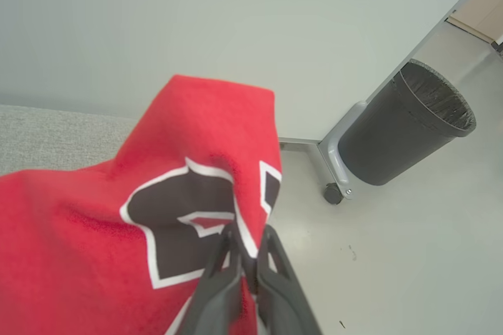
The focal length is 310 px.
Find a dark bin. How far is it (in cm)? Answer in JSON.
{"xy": [416, 114], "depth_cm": 81.5}
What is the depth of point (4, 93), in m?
0.523
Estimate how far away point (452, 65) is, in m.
2.177
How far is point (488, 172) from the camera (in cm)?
151.4
